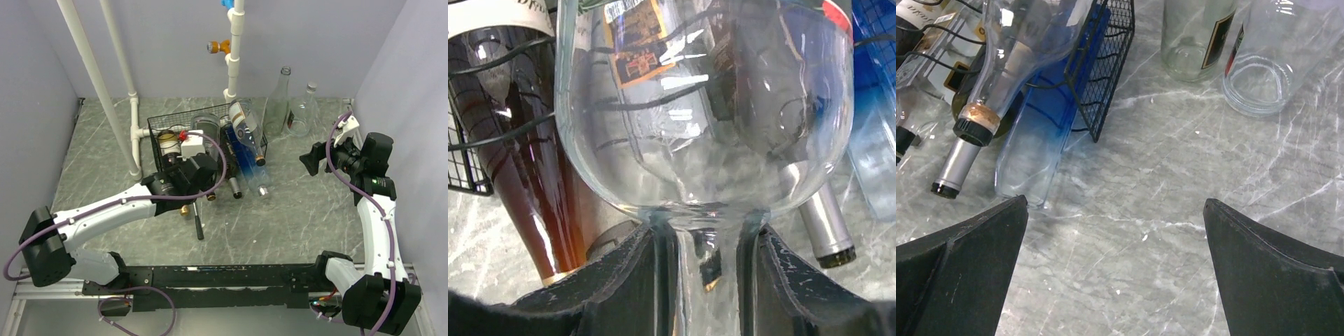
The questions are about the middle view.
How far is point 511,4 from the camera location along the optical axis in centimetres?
27.0

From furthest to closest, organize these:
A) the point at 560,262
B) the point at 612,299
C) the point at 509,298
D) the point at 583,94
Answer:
the point at 509,298 > the point at 560,262 > the point at 583,94 > the point at 612,299

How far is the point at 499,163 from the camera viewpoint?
264 mm

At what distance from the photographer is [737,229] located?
0.353 feet

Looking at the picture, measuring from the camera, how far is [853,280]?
0.32 metres

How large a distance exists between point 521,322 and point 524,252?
29.2 cm

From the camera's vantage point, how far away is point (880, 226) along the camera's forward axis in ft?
1.08

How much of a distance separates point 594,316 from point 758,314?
0.07 m

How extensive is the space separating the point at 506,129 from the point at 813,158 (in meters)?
0.22

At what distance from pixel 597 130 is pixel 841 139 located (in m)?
0.07

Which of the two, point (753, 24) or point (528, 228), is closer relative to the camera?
point (753, 24)

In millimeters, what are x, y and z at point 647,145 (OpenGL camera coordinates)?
(-6, 5, -96)

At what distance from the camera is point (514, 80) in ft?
0.87

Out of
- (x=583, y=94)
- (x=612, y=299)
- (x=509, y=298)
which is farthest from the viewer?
(x=509, y=298)

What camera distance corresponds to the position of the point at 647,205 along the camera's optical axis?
10.3 cm

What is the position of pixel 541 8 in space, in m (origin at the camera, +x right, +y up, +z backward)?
(-0.088, 0.109, -0.288)

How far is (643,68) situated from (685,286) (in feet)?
0.19

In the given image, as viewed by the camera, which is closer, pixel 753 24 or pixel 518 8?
pixel 753 24

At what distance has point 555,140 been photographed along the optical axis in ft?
0.92

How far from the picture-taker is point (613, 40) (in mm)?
96

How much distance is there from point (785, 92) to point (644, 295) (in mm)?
61

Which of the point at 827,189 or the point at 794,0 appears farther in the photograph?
the point at 827,189

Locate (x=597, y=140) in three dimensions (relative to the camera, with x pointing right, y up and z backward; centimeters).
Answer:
(-1.8, 0.7, -10.1)
